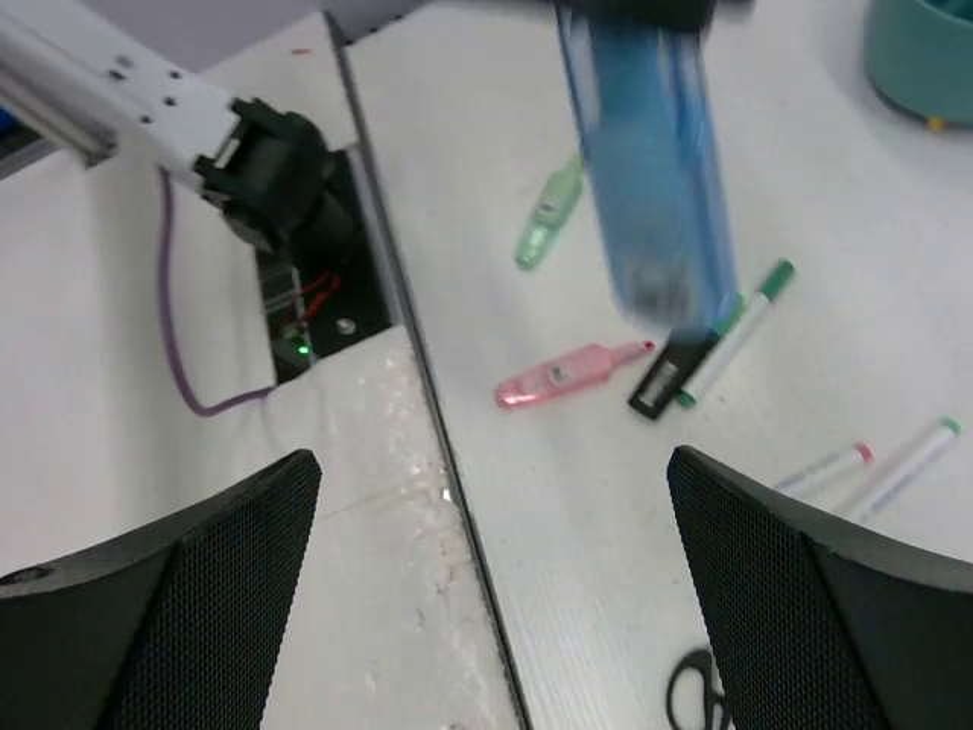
If I want to set a napkin beside the pink marker at (589, 365) on the side facing the green marker at (738, 333), which side of the pink marker at (589, 365) is that in the image, left or right?
Right.
From the camera's view, which side of the green marker at (738, 333) faces away from the pink marker at (589, 365), right or left, so a sideways reach there won't hit the pink marker at (589, 365)?
Right.
